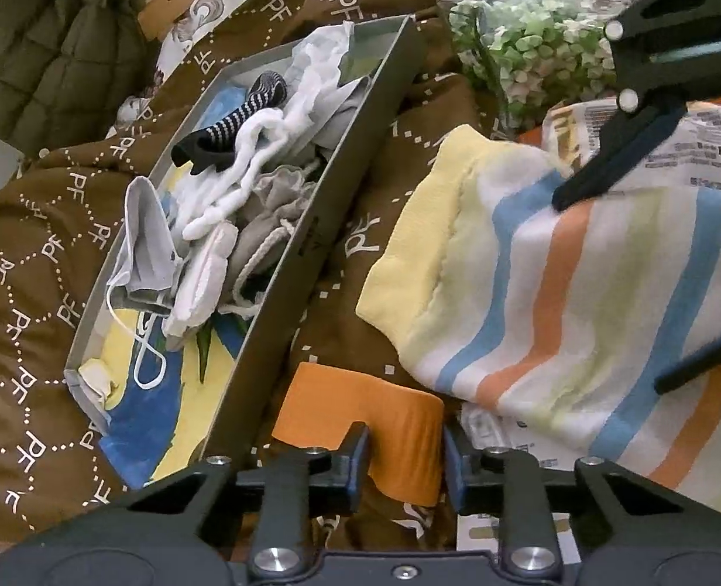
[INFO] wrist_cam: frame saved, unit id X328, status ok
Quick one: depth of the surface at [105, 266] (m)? 0.384 metres.
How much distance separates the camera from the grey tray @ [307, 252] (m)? 0.240 metres.
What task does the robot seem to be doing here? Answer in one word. Tidying
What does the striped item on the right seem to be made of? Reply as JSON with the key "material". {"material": "fabric"}
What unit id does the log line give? X328
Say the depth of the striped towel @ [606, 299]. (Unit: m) 0.134 metres.
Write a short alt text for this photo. Gripper at an orange cloth on a brown bedspread
